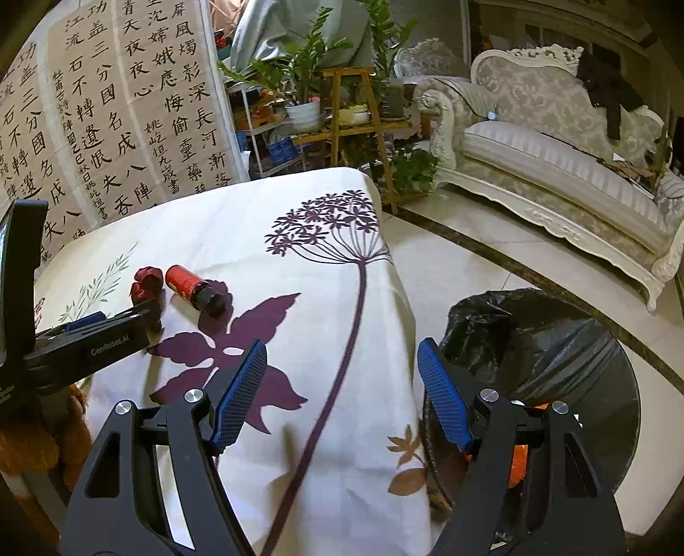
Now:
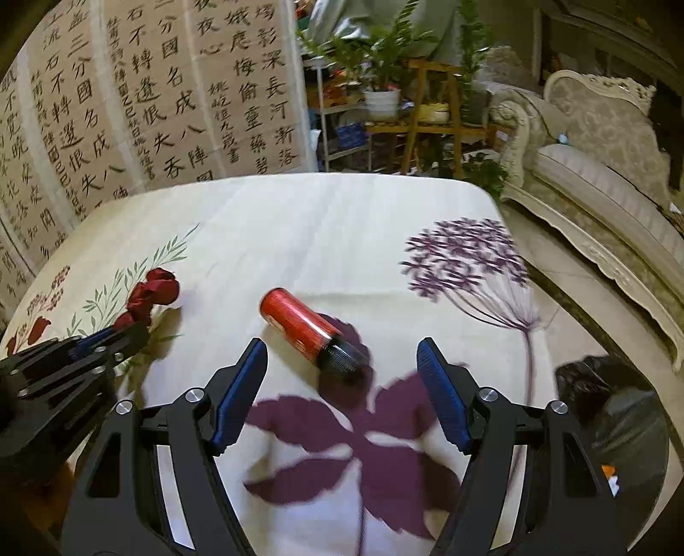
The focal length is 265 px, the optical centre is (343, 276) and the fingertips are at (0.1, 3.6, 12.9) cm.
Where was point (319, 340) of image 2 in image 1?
[192, 288]
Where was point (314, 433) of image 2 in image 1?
[192, 354]
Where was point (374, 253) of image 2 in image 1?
[248, 234]
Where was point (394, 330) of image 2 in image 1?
[251, 280]
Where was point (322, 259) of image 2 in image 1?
[213, 245]
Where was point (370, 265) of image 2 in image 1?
[244, 242]
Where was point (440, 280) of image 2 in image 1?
[292, 241]
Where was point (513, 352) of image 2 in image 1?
[343, 280]
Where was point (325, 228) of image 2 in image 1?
[217, 224]
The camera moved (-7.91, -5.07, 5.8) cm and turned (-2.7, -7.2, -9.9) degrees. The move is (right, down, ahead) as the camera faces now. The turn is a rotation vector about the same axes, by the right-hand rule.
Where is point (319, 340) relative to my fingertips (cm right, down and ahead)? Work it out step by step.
Match in image 1: (192, 288)
Lens distortion: noticeable, but triangulation still works here
With the camera's turn undone = (192, 288) rotated by (2.7, 7.2, 9.9) degrees = (234, 253)
Parallax in y = 253 - 340 = -87 px
Pixels from centre = 253 - 276 = -23 px
Depth = (focal length * move down - pixels from centre * move ahead) / parallax = (265 * (-5.07) - (-23) * 5.8) / (-87) = (-1343.55 - (-133.4)) / (-87) = -1210.15 / (-87) = 13.9 cm
Right of the camera = (x - centre x) * depth / focal length = (319 - 343) * 13.9 / 265 = -1.3 cm
Down from the camera = (y - centre y) * depth / focal length = (340 - 276) * 13.9 / 265 = 3.4 cm
Offset = (right, down, depth) - fingertips = (-1.3, 3.4, 13.9) - (0.1, 3.6, 12.9) = (-1.4, -0.2, 1.0) cm
If I closed now, would that point be between the fingertips? maybe
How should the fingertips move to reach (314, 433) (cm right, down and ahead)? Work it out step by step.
Match in image 1: (192, 354)
Lens distortion: too large to triangulate
Estimated depth ≈ 11.7 cm
Right of the camera ≈ -1.5 cm
Down from the camera ≈ 8.0 cm
Offset = (right, down, depth) - fingertips = (-1.5, 8.0, 11.7) - (0.1, 3.6, 12.9) = (-1.6, 4.4, -1.2) cm
If I closed now, would that point be between the fingertips? no
